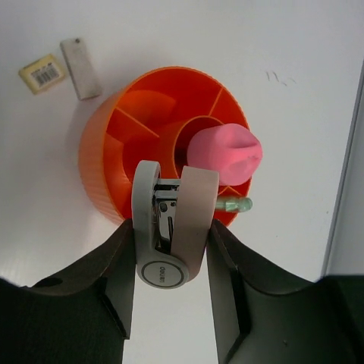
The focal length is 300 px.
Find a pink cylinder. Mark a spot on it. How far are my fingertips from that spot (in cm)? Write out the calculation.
Where the fingertips would meet: at (171, 229), depth ~ 14.9 cm
Pink cylinder: at (224, 155), depth ~ 19.0 cm
Forward = object depth - fingertip depth = 19.0 - 14.9 = 4.1 cm
Right of the fingertips ~ 3.3 cm
Down from the fingertips ~ -4.1 cm
Distance = sqrt(forward**2 + right**2 + down**2) = sqrt(4.1**2 + 3.3**2 + (-4.1)**2) = 6.7 cm
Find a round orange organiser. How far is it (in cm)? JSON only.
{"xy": [101, 170], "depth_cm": 21.0}
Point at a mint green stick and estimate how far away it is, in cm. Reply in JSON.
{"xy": [234, 204], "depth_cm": 26.6}
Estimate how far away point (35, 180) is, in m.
0.27
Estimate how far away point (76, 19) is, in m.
0.28
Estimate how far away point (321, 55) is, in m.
0.49
